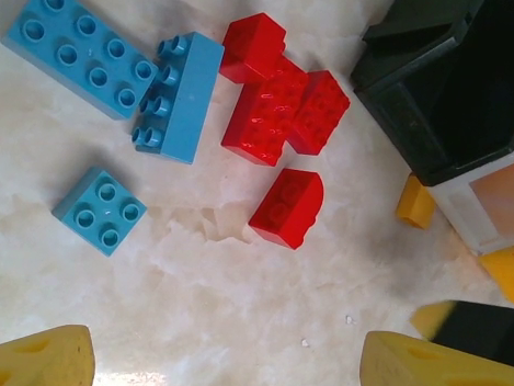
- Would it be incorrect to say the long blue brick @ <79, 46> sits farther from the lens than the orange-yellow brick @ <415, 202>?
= yes
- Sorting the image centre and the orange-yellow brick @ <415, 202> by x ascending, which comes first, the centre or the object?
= the centre
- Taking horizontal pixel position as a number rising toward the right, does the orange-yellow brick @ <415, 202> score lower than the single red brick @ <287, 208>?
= no
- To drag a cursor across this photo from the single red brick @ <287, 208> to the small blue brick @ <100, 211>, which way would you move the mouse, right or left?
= left
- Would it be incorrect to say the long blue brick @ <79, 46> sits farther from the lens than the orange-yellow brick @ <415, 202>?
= yes
